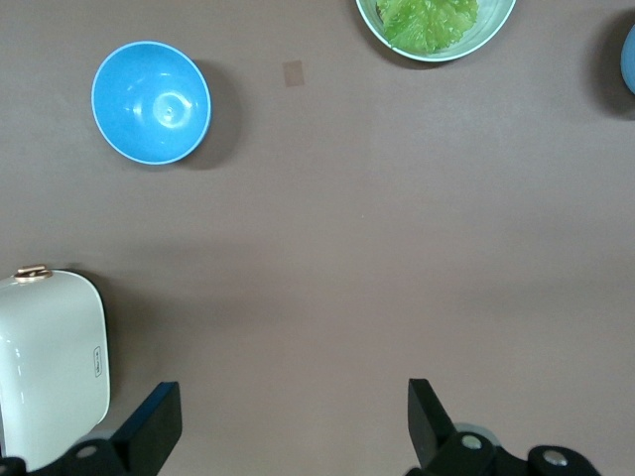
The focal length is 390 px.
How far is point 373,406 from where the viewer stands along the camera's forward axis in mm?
562

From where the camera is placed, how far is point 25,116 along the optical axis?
48.6cm

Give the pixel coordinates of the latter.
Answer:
(152, 102)

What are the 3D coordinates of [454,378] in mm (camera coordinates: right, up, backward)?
(195, -198, -555)

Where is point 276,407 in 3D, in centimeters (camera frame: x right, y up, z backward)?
(-6.5, -24.2, -56.1)

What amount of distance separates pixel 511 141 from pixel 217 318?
460 mm

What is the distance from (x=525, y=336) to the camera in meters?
0.55

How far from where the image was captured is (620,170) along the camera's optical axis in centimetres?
50.4

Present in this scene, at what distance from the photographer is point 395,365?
1.808 feet

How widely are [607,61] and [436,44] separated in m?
0.23

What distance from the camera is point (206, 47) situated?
1.559 ft

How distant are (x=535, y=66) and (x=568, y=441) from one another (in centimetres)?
54.2

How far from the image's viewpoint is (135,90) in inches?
18.56

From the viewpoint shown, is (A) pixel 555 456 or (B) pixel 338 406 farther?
(B) pixel 338 406

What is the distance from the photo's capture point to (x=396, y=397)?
1.837 ft

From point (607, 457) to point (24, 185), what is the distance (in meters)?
0.92

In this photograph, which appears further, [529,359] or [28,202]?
[529,359]

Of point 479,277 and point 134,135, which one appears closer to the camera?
point 134,135
